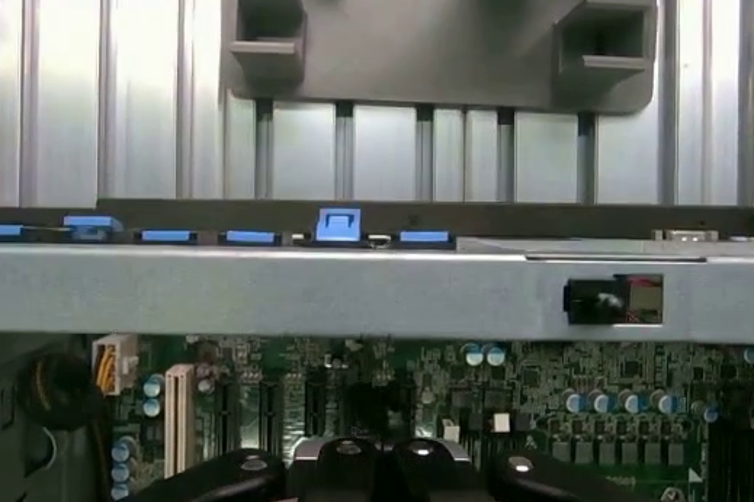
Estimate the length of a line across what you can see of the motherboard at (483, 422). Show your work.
Physical size ≈ 27.4 cm
Endpoints: (112, 414), (708, 428)
Size in the image = √((708 - 112)² + (428 - 414)²) = 596 px
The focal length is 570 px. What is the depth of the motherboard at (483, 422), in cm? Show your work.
Depth = focal length × physical size / size in the image = 570 × 27.4 / 596 = 26.2 cm
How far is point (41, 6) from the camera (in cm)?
28.0
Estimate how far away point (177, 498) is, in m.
0.089
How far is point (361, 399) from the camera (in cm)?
26.1
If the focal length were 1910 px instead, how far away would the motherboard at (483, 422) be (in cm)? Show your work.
Depth = focal length × physical size / size in the image = 1910 × 27.4 / 596 = 87.8 cm
